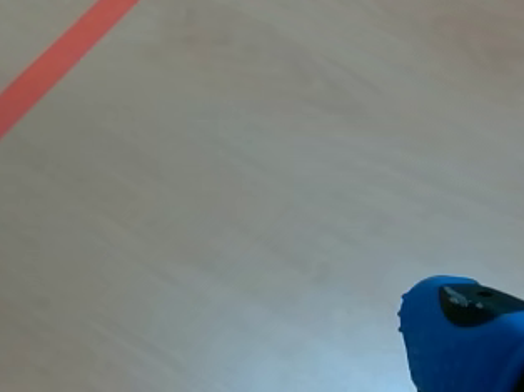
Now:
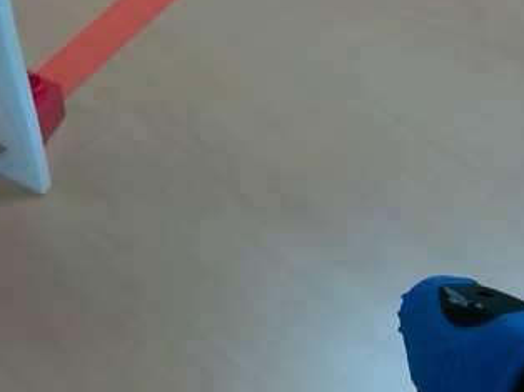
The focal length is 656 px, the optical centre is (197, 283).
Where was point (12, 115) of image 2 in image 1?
moved
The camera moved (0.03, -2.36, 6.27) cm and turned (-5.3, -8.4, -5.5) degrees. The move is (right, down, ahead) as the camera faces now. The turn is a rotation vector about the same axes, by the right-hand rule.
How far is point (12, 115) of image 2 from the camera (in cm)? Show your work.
In image 1: it moved, so can't triangulate
Estimated depth: about 22.2 cm
